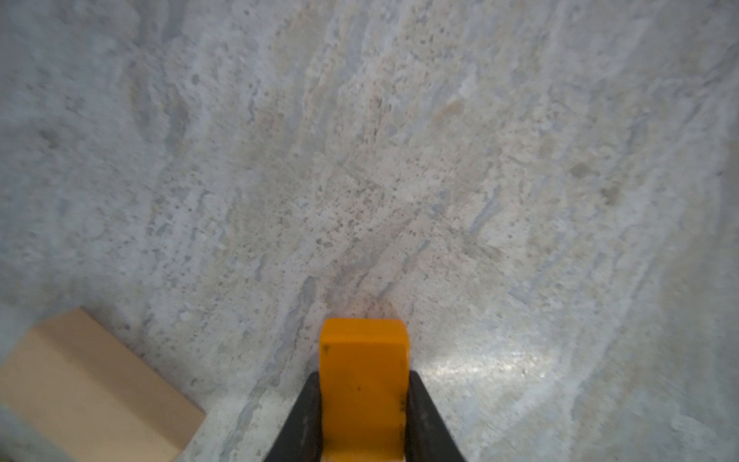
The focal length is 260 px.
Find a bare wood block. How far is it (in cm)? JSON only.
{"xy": [78, 385], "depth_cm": 8.0}
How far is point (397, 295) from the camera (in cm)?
9.0
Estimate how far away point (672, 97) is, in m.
0.079
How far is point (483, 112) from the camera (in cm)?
8.0
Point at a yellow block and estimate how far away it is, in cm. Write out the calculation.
Pixel: (365, 347)
Edges: (320, 389), (407, 391)
Apparent size = √((407 - 320)² + (391 - 389)²) = 87 px
True size ≈ 2.6 cm
Distance from the camera = focal length × true size / apparent size = 260 × 2.6 / 87 = 7.8 cm
